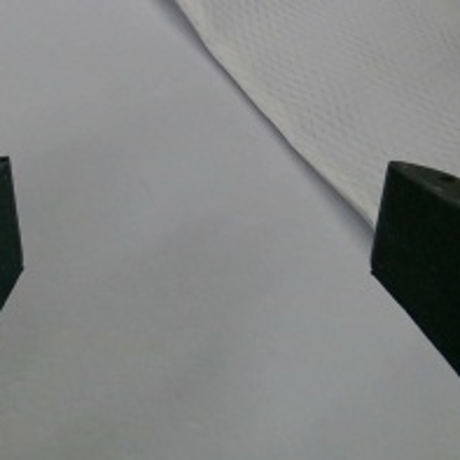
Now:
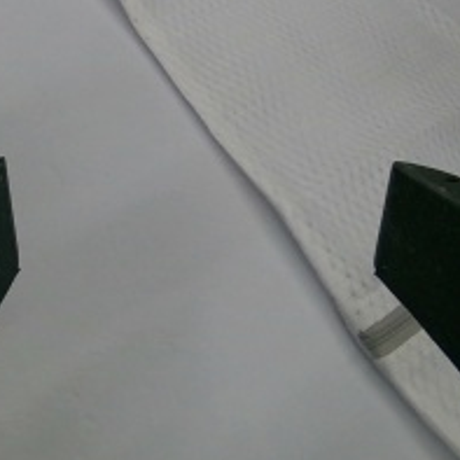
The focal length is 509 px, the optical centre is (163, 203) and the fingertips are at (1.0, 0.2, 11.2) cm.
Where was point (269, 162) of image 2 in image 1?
[349, 169]
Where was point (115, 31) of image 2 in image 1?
[188, 52]
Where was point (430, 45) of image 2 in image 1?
out of view
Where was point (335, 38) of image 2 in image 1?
[404, 46]
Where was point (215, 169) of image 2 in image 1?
[295, 179]
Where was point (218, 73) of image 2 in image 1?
[291, 86]
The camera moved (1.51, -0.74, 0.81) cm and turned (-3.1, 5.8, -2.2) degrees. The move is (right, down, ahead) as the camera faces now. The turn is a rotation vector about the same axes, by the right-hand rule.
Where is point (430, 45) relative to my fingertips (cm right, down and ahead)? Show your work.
Match in image 1: out of view, so can't triangulate
Depth by eye ≈ 30.9 cm
Right of the camera ≈ 16.4 cm
Down from the camera ≈ -9.7 cm
Offset = (right, down, depth) - fingertips = (16.4, -9.7, 30.9) - (1.0, 0.2, 11.2) = (15.4, -9.9, 19.7) cm
Would closing now pinch that exact spot? no
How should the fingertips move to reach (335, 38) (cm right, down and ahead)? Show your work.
Match in image 1: (404, 46)
Lens distortion: small, but the point shifts too little to triangulate reliably
Depth by eye ≈ 29.6 cm
Right of the camera = (x - centre x) × depth / focal length = (335 - 163) × 29.6 / 509 = 10.0 cm
Down from the camera = (y - centre y) × depth / focal length = (38 - 203) × 29.6 / 509 = -9.6 cm
Offset = (right, down, depth) - fingertips = (10.0, -9.6, 29.6) - (1.0, 0.2, 11.2) = (9.0, -9.8, 18.4) cm
Would closing now pinch that exact spot? no
